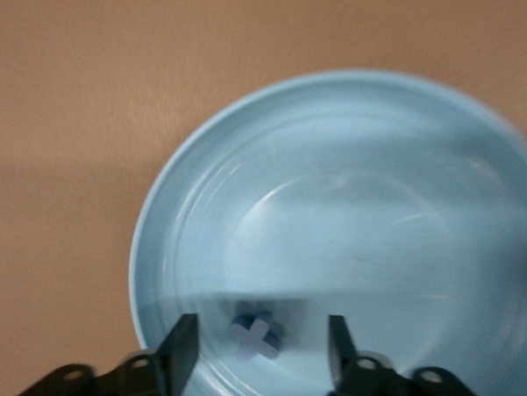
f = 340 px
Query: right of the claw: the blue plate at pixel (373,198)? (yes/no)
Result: yes
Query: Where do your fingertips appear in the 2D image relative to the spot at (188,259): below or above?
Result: below
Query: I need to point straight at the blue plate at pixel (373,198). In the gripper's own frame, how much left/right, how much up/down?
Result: 2.1 inches right / 2.8 inches up
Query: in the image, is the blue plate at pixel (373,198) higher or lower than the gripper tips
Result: higher
